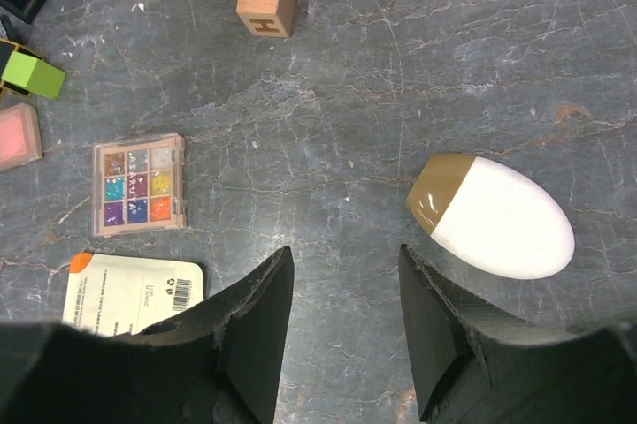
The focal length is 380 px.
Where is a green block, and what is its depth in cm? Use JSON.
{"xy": [29, 72], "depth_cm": 28.9}
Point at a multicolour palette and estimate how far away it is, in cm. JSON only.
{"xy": [139, 202], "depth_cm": 28.1}
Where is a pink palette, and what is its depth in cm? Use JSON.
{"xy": [8, 139], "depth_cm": 30.6}
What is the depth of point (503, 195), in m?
0.221
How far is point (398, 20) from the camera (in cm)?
26.9
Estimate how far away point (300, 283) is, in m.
0.260
